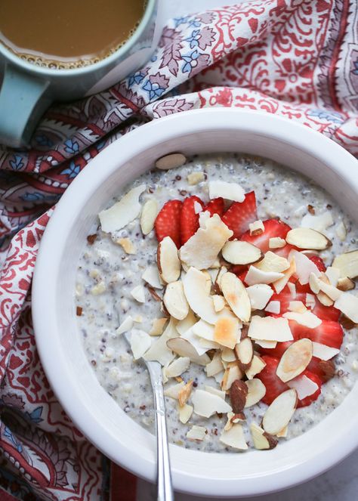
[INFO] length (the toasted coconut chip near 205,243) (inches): 1.0
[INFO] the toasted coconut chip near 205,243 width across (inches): 0.6
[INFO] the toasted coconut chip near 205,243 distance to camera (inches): 20.4
